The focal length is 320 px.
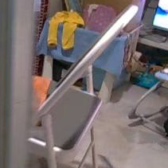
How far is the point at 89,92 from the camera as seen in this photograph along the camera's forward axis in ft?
3.932

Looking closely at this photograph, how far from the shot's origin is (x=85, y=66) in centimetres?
76.8

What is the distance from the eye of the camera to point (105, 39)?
30.50 inches

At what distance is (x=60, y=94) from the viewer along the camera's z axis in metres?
0.793
